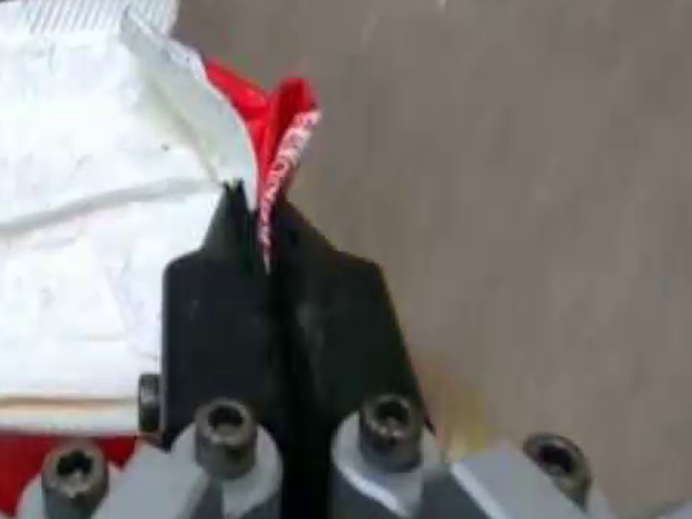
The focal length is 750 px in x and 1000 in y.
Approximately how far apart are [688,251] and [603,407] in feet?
0.256

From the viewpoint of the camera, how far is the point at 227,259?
12.6 centimetres

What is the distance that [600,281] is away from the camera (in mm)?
315

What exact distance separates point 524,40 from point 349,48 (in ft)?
0.305

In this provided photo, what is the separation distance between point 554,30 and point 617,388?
0.199 meters

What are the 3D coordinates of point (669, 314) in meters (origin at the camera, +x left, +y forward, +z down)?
(-0.115, 0.304, 0.015)

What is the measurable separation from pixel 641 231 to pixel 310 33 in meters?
0.201

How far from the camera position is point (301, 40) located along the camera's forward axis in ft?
1.444

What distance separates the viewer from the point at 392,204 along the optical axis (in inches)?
13.59

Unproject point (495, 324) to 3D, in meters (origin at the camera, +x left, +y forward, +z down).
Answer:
(-0.054, 0.301, 0.018)

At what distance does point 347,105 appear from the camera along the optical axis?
0.395 metres

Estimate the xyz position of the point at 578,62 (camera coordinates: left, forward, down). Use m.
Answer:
(-0.115, 0.414, -0.076)

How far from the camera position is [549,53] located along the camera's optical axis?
41.9 centimetres

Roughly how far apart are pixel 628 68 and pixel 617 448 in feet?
0.628

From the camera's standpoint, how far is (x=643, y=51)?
1.371 ft

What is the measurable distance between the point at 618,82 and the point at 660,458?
0.589ft

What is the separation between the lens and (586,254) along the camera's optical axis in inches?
12.79

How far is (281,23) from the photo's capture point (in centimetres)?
45.2
